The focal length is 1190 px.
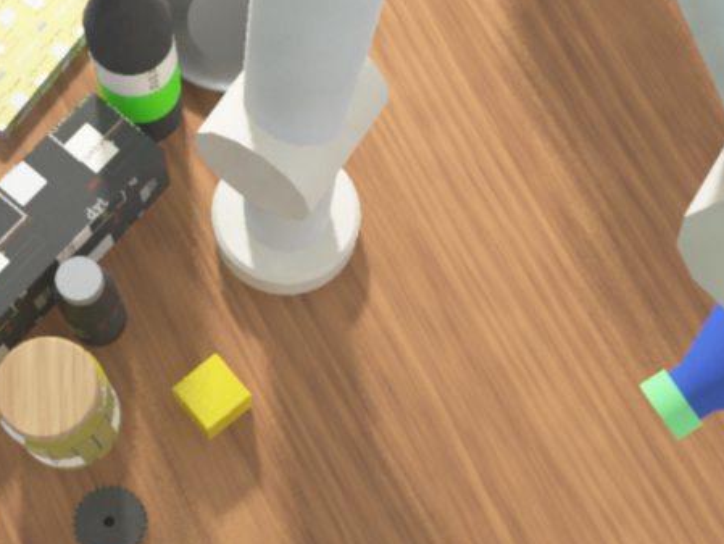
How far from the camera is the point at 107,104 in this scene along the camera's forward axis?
85.5 centimetres

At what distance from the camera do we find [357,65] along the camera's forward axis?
0.611 metres

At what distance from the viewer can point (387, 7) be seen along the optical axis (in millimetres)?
976

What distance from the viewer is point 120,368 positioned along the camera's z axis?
866 millimetres

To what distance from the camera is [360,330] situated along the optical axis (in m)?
0.890

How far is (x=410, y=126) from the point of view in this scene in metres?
0.945

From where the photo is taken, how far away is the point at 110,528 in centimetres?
81.5
